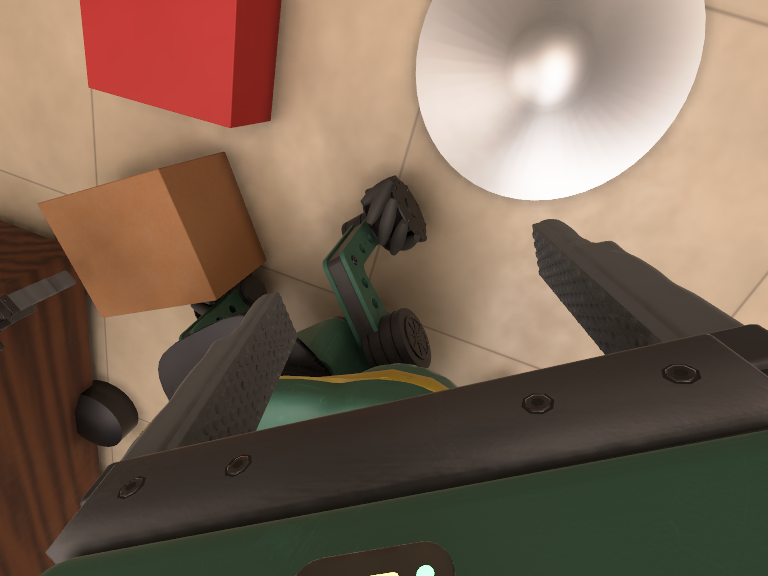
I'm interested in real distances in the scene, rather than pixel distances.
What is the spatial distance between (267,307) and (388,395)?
9.67 inches

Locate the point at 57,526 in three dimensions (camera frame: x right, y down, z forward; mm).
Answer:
(-921, 673, 1204)

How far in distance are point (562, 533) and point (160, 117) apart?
92.4 centimetres

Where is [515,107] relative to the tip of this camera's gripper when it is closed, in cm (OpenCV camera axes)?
(18.4, -26.4, 44.3)

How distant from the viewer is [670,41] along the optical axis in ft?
1.836

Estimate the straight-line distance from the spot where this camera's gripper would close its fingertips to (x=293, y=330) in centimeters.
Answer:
5.5

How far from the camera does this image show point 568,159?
646 millimetres

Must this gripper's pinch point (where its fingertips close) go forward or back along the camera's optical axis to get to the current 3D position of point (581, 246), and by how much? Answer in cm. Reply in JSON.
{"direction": "back", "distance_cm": 4.9}

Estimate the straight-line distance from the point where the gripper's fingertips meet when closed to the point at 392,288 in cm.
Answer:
64.3

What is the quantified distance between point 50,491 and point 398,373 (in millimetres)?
1219

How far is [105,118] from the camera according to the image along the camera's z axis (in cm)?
81.4

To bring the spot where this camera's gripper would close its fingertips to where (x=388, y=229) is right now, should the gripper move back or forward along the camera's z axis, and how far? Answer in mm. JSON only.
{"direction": "forward", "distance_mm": 469}

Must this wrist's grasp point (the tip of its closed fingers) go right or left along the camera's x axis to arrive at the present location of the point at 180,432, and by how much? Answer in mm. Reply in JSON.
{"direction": "left", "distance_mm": 62}

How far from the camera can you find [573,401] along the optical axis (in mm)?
64

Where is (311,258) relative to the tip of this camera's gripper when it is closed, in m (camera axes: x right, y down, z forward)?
(-0.153, -0.056, 0.656)

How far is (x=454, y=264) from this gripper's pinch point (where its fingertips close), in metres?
0.606

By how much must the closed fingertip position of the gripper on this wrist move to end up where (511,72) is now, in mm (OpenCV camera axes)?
(171, -303, 419)

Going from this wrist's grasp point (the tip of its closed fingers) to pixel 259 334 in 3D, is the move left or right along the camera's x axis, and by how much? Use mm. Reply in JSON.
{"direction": "left", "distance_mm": 57}

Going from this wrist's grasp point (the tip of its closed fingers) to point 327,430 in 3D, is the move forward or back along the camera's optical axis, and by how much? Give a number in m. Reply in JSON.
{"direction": "back", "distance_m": 0.111}

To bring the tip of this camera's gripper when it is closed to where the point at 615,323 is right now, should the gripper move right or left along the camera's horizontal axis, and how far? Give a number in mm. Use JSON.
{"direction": "right", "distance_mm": 48}
